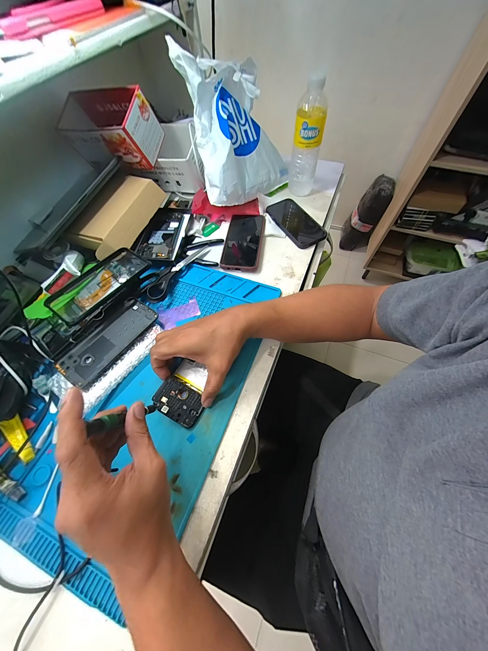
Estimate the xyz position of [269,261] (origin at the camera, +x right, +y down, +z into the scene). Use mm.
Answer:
(54, -134, 487)

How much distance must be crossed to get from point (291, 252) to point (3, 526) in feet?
1.992

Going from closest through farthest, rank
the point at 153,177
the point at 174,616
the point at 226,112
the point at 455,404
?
the point at 174,616 → the point at 455,404 → the point at 226,112 → the point at 153,177

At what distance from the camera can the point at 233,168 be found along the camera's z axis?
0.502 metres

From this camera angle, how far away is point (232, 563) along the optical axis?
451 millimetres

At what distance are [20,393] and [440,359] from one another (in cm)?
57.1

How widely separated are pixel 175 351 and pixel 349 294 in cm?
27.7

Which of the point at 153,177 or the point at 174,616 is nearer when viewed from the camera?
the point at 174,616

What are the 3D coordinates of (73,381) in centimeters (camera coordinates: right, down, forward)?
(-25.8, 8.5, 35.1)

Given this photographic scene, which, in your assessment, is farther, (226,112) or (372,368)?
(372,368)

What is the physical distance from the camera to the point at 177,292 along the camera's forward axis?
0.458m

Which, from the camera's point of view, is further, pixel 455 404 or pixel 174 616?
pixel 455 404

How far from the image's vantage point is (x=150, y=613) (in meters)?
0.190

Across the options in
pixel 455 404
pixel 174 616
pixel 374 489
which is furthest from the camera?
pixel 374 489

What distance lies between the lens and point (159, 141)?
52.6 cm

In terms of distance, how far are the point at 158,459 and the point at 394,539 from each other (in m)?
0.240

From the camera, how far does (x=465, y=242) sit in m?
0.950

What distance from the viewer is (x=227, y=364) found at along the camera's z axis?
320 mm

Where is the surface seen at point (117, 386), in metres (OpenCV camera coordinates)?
(-0.197, 0.095, 0.361)

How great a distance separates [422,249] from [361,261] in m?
0.340

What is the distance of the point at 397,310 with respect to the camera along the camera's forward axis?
31.3 centimetres

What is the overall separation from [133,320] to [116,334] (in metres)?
0.037

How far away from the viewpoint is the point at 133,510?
0.632 feet
